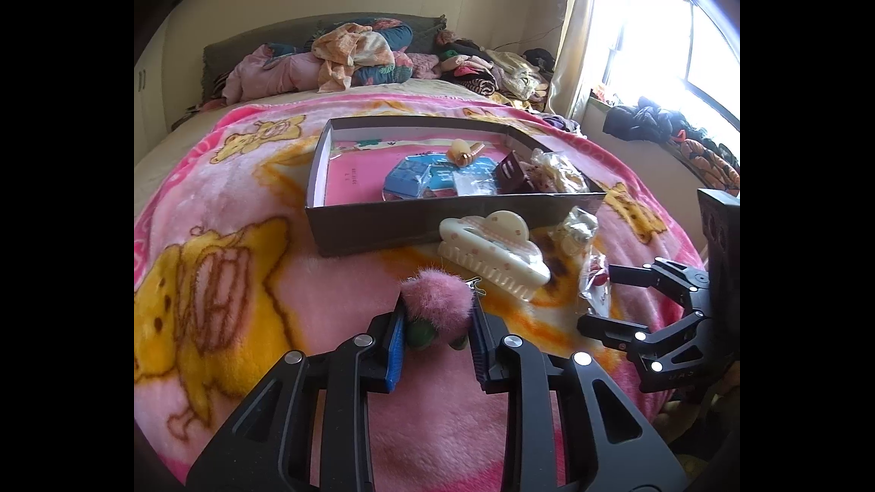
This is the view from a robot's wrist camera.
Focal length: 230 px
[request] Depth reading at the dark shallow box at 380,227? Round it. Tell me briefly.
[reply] 0.14 m, roughly.
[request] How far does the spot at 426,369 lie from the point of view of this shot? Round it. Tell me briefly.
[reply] Depth: 0.11 m.
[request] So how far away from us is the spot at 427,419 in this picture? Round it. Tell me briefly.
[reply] It's roughly 0.09 m from the lens.
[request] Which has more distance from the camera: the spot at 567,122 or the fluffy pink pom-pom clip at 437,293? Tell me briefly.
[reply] The spot at 567,122, by depth.
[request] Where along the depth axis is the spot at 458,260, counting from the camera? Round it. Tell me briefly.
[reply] 0.15 m or so.
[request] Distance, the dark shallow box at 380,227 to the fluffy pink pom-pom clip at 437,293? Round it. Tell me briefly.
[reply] I'd say 0.07 m.
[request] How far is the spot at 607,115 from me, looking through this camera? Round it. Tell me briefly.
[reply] 1.22 m from the camera.
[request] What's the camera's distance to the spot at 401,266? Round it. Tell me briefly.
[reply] About 0.15 m.
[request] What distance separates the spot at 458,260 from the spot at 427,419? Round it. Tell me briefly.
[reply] approx 0.10 m
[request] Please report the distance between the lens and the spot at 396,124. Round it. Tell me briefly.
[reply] About 0.31 m from the camera.
